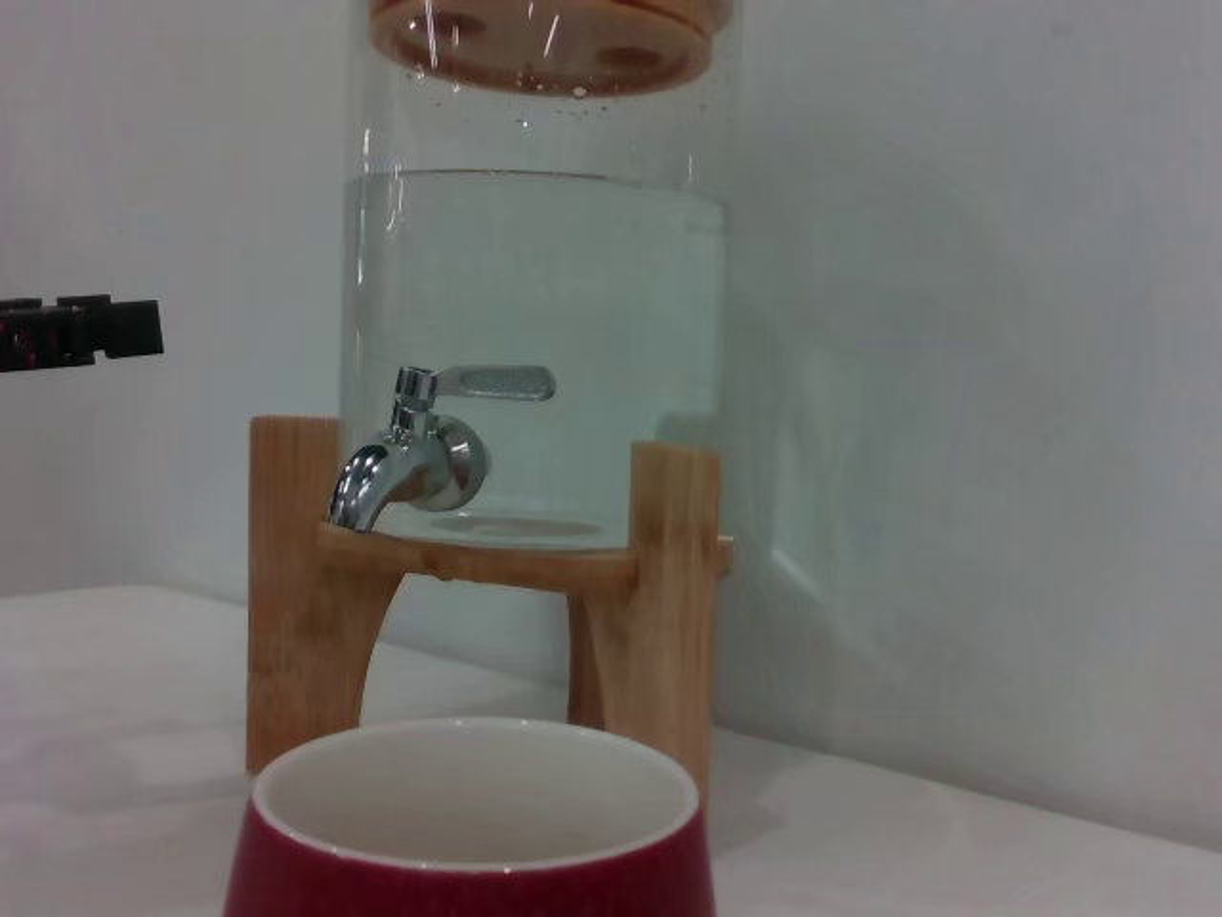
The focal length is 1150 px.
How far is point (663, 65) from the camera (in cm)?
42.1
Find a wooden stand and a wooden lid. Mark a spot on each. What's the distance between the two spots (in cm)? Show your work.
Wooden stand: pixel (325, 581), depth ≈ 45.7 cm
Wooden lid: pixel (579, 48), depth ≈ 40.5 cm
Offset in the image plane ≈ 21.7 cm
Depth offset = 45.7 - 40.5 = 5.2 cm
Straight-line distance = √(offset in the image plane² + depth offset²) = √(21.7² + 5.2²) = 22.3 cm
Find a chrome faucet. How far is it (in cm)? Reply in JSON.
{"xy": [426, 463], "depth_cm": 38.5}
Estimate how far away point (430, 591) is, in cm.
69.8
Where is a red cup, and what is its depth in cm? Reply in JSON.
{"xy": [440, 816], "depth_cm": 22.9}
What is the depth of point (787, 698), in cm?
55.3
